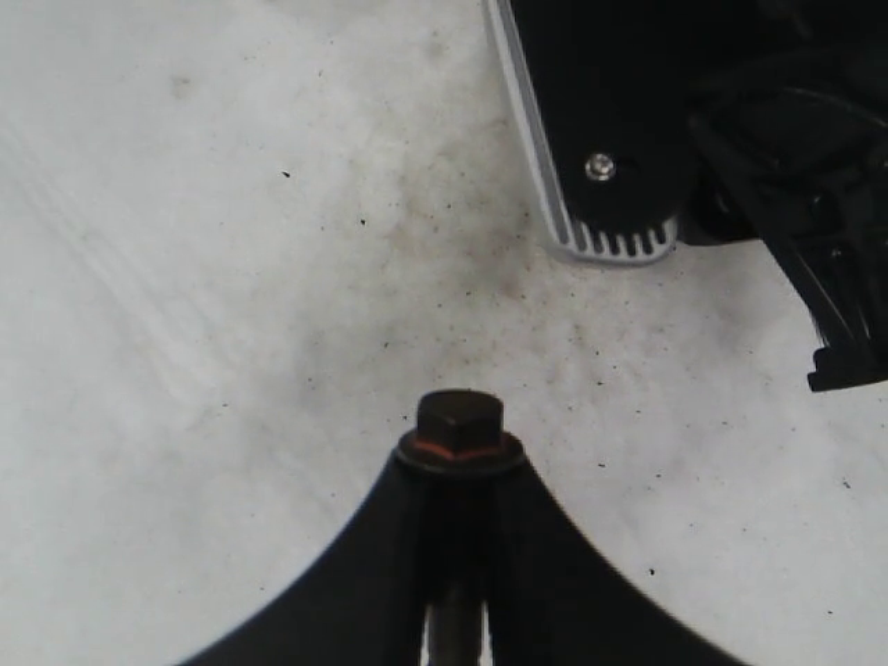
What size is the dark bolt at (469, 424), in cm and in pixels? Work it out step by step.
Physical span: about 1.3 cm
Edge pixels: (416, 424), (501, 424)
Span in the image = 501 - 416 = 85 px
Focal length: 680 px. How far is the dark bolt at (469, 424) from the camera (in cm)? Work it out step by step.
Distance from the camera = focal length * physical span / span in the image = 680 * 1.3 / 85 = 10.4 cm
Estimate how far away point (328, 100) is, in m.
0.262
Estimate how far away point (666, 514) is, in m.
0.244
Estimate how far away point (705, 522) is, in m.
0.245
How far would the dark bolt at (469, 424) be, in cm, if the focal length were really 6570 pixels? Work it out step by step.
Distance from the camera = focal length * physical span / span in the image = 6570 * 1.3 / 85 = 100.5 cm
